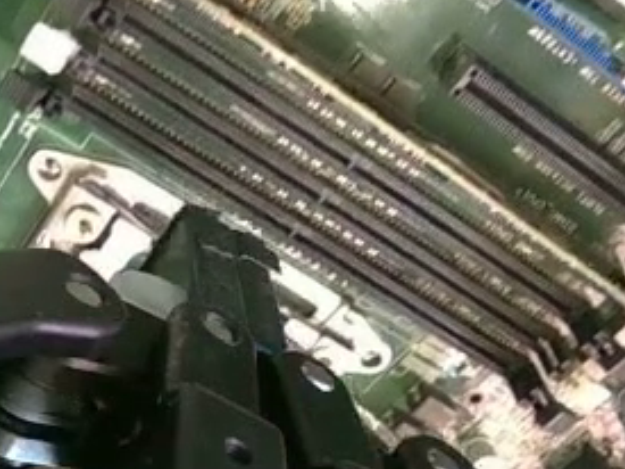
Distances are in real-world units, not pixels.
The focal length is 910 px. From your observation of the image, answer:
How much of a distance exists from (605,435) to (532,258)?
6.4 centimetres

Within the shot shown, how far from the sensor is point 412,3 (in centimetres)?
19.1

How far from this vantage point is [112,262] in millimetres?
203

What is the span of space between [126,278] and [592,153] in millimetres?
115

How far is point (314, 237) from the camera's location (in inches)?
8.28

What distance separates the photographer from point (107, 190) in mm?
199

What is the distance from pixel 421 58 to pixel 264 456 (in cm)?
12.3

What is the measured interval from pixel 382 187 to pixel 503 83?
0.108 feet

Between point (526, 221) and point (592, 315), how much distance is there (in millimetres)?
32

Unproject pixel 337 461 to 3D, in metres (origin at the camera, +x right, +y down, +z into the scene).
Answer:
(0.003, 0.026, 0.106)

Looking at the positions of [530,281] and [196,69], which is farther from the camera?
[530,281]

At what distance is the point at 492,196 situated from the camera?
0.212 meters

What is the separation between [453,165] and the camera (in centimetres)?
20.8

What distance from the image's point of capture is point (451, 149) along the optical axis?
20.8cm

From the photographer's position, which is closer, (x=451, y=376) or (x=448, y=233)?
(x=448, y=233)

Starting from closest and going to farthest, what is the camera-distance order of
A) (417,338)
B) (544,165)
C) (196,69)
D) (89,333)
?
(89,333) < (196,69) < (544,165) < (417,338)

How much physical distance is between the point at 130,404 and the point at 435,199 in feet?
0.389

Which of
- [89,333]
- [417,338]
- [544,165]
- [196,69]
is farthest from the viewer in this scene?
[417,338]

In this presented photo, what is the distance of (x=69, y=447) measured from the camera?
10.5cm

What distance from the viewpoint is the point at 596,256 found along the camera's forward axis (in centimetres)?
22.6

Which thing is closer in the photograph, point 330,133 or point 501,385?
point 330,133

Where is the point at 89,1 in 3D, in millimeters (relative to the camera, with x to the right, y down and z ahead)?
(-41, -43, 164)

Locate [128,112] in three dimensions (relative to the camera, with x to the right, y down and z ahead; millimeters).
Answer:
(-39, -26, 191)
